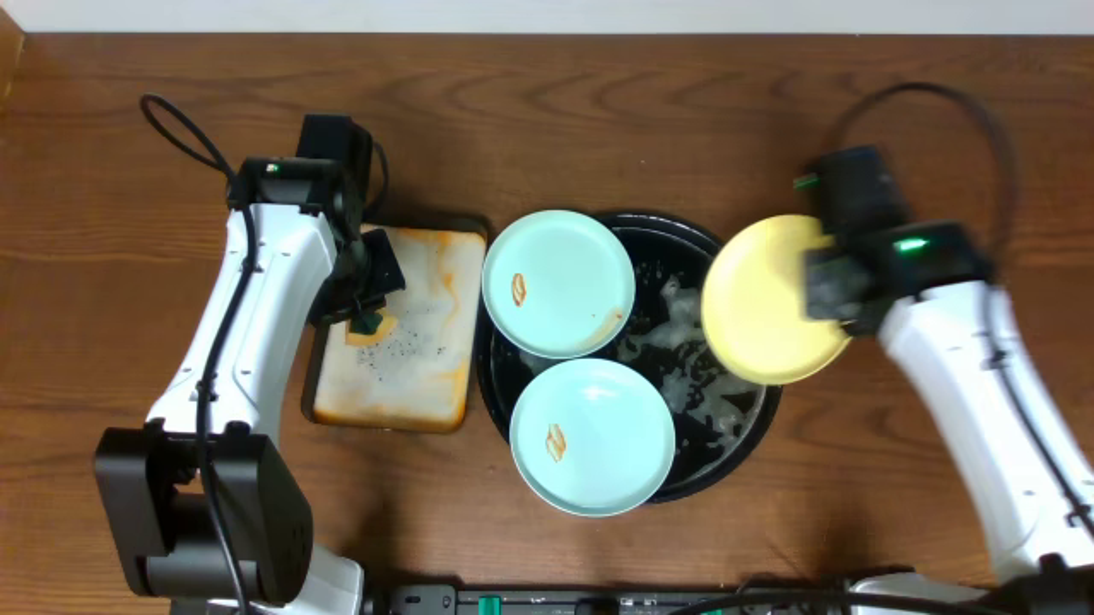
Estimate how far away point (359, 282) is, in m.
0.702
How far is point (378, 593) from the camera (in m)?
0.716
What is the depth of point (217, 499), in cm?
42.5
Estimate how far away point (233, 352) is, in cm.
46.6
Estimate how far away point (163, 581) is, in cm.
45.4
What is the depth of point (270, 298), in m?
0.495
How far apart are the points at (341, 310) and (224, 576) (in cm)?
31.5
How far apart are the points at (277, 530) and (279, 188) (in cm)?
23.9
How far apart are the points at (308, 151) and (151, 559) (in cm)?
33.1
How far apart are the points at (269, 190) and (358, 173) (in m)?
0.119
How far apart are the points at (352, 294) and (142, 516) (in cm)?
31.2
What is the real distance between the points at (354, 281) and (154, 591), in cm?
30.6
